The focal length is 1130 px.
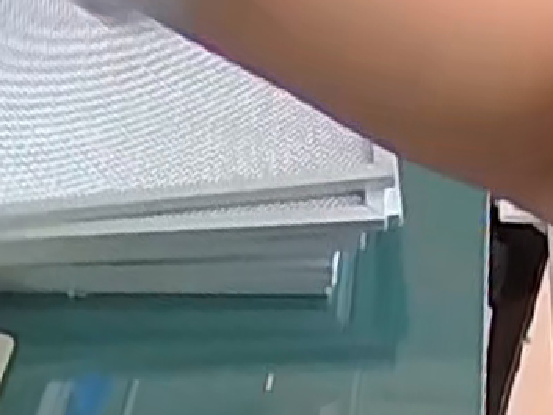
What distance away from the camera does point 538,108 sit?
0.335m

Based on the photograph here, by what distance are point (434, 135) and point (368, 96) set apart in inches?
1.08

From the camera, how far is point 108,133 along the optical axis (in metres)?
0.733

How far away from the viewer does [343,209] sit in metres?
0.620

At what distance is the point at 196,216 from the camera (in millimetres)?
634

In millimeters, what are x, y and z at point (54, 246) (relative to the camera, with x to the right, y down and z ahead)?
(-126, 22, 648)

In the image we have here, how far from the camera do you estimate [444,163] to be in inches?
13.80

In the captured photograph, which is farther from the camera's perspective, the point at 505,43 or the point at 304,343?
the point at 304,343

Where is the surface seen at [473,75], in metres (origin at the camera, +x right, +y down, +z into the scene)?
(0.057, -0.038, 0.326)

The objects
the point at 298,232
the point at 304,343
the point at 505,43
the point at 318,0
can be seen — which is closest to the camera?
the point at 318,0

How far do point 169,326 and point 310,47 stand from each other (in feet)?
1.381

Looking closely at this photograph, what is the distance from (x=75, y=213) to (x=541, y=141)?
363 mm

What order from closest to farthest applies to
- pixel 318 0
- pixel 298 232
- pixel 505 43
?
pixel 318 0 < pixel 505 43 < pixel 298 232

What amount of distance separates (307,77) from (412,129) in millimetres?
40

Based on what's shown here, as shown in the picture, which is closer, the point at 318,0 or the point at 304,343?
the point at 318,0

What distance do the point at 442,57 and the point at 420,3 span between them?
0.060 feet

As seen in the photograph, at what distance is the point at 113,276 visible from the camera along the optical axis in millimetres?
674

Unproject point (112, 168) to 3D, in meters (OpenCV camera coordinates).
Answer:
(-0.107, -0.026, 0.744)

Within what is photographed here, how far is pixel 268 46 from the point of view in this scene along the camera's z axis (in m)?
0.299

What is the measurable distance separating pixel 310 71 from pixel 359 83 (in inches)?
0.61

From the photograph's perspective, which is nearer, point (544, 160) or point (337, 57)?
point (337, 57)

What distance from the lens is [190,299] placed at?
2.248 ft

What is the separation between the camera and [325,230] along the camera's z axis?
62.7 centimetres
